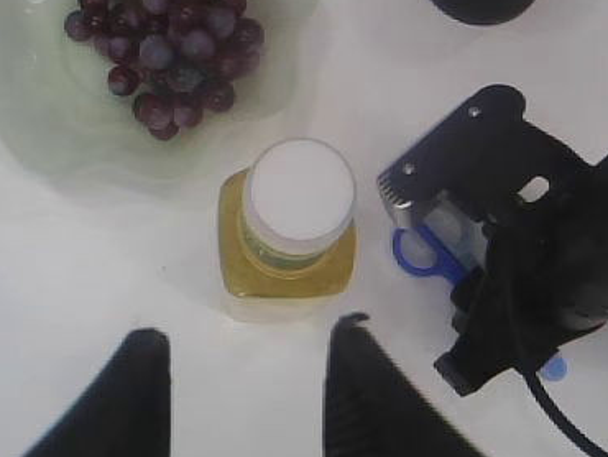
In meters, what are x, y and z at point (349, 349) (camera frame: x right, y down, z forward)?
(0.006, 0.016, 0.111)

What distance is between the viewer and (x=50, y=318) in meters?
0.469

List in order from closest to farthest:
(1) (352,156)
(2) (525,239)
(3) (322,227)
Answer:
1. (3) (322,227)
2. (2) (525,239)
3. (1) (352,156)

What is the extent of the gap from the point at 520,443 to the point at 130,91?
11.80 inches

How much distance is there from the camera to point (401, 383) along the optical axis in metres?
0.102

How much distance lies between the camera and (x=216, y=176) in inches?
19.37

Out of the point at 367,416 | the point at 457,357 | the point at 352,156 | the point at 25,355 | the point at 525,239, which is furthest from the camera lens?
the point at 352,156

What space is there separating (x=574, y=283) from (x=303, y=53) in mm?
241

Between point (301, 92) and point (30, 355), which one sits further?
point (301, 92)

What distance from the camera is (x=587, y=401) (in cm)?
48.7

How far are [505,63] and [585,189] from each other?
216 millimetres

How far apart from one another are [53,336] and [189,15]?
0.201m

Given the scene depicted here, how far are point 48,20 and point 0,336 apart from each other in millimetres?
196

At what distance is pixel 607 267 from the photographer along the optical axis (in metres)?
0.317

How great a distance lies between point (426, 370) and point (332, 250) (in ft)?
0.585

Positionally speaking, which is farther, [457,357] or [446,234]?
[446,234]

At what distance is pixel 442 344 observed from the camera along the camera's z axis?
485 mm

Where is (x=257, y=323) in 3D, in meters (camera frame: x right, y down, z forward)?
(-0.028, 0.055, 0.478)

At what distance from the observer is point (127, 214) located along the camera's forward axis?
483 mm

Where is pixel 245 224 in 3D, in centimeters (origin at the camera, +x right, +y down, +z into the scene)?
(-2.1, -0.1, 29.7)

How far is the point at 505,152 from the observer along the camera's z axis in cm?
34.9

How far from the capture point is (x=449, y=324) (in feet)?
1.598
